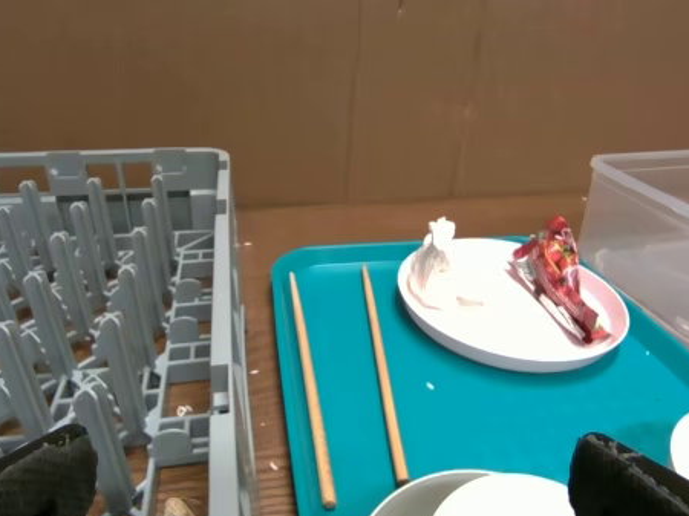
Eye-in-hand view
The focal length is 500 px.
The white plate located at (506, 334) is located 32.6 centimetres from the end effector's fingertips.
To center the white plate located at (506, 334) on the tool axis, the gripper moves 13.5 centimetres right and 14.1 centimetres down.
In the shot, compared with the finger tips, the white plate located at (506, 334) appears higher.
